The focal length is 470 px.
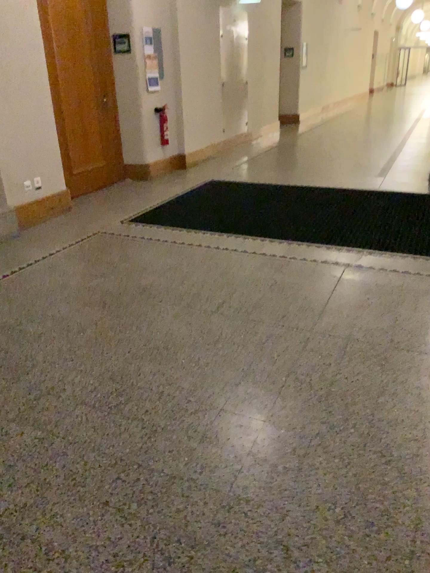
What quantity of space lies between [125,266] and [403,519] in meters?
2.53

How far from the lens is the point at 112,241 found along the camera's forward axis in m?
4.03

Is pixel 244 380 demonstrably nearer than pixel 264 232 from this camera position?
Yes

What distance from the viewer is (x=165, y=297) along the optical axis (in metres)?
3.03

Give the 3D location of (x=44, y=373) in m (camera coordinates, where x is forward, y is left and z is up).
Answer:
(2.29, 0.82, -0.45)

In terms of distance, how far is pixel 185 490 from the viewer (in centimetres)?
164

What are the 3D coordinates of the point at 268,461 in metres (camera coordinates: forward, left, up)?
(1.75, -0.20, -0.67)

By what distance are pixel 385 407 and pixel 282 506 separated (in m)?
0.69

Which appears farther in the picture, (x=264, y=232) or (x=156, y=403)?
(x=264, y=232)

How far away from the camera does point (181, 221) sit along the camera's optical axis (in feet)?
14.6

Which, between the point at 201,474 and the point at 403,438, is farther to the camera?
the point at 403,438

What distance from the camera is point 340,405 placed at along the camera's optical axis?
6.66ft

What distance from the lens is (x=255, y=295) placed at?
3.02 meters

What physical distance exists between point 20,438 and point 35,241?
2529 millimetres

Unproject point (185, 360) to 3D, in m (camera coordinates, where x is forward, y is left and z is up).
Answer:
(2.39, 0.14, -0.40)

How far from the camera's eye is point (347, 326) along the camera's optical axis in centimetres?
263

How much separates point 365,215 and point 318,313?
2.06m

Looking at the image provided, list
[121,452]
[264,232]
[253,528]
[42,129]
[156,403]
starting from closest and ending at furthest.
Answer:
1. [253,528]
2. [121,452]
3. [156,403]
4. [264,232]
5. [42,129]

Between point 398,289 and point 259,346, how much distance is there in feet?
3.81

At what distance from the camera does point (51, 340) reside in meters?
2.58

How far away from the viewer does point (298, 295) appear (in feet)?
9.87

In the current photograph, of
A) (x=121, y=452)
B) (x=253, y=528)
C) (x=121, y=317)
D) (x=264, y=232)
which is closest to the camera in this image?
(x=253, y=528)

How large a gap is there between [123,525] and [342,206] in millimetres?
3902
